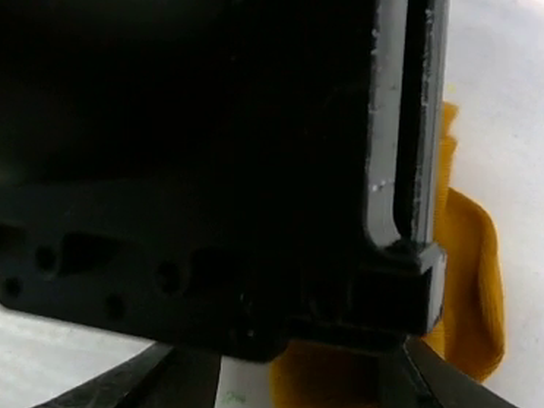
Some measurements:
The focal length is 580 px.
**How far away from the viewer does the point at (486,397) sit?**
8.6 cm

**Distance of the point at (367,361) from the lens?**
14.3 cm

**How far away does the point at (429,65) sit from the point where this was shot?**
7.0 cm

**Can you see whether the point at (430,293) or the point at (307,404) is farther from the camera?**
The point at (307,404)

**Is the gap between the camera and the point at (492,5) smaller than 30 cm?**
Yep

